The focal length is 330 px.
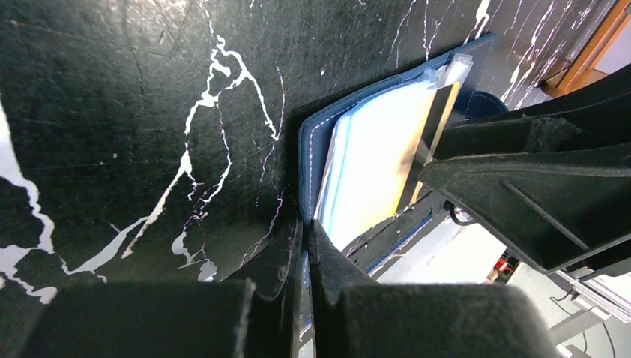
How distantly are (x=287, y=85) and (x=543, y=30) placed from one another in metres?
0.282

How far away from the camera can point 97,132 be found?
66 millimetres

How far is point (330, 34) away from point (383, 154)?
6.7cm

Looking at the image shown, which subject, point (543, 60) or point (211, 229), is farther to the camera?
point (543, 60)

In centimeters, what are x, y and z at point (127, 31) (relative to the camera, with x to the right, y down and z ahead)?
(-3.5, -2.8, 6.0)

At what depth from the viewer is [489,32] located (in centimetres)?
19.1

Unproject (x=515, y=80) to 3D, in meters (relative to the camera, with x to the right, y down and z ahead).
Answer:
(0.191, -0.094, 0.311)

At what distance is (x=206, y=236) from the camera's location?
0.370 feet

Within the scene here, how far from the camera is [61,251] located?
0.076 m

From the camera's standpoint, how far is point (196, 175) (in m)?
0.093

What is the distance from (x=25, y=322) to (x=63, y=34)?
0.242 ft

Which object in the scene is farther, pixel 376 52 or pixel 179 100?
pixel 376 52

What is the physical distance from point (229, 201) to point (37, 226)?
0.053 metres

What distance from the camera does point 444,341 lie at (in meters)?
0.030

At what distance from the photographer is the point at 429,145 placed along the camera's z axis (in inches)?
7.17

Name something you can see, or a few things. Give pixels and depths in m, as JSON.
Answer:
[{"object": "golden-tan credit card", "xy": [431, 134], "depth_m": 0.176}]

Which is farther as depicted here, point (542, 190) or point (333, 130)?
point (542, 190)

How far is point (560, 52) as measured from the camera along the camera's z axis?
0.388 m
